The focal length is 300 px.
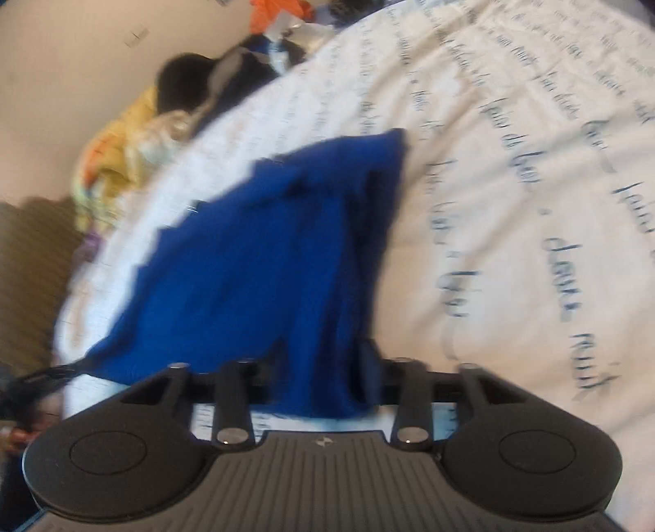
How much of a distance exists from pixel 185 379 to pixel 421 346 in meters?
0.120

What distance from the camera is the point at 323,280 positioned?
175 mm

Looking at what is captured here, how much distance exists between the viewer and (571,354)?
0.344 ft

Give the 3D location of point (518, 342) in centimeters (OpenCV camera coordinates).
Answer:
(9.6, 3.3, 12.6)

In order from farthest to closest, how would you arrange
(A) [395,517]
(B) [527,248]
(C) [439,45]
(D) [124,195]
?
(D) [124,195] > (C) [439,45] > (B) [527,248] > (A) [395,517]

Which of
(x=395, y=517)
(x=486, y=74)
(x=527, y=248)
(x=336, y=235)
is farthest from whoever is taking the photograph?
(x=486, y=74)

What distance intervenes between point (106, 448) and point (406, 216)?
204 millimetres

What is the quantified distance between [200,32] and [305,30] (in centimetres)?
158.0

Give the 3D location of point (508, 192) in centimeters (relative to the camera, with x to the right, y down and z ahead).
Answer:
(11.6, -5.2, 16.3)

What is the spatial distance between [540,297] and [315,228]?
0.143 metres

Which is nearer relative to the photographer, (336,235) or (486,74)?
(336,235)

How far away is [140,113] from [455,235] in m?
1.120

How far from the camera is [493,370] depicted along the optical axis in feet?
0.417

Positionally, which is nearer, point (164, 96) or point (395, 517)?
point (395, 517)

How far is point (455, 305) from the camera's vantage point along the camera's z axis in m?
0.155

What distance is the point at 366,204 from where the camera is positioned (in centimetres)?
20.5

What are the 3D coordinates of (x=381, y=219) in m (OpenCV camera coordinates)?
(0.039, -0.038, 0.204)

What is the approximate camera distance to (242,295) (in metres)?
0.220

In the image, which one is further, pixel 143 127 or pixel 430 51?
pixel 143 127

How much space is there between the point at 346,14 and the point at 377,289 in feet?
2.839

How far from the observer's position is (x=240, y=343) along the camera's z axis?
0.652 feet

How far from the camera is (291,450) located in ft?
0.169

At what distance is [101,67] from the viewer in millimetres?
1328
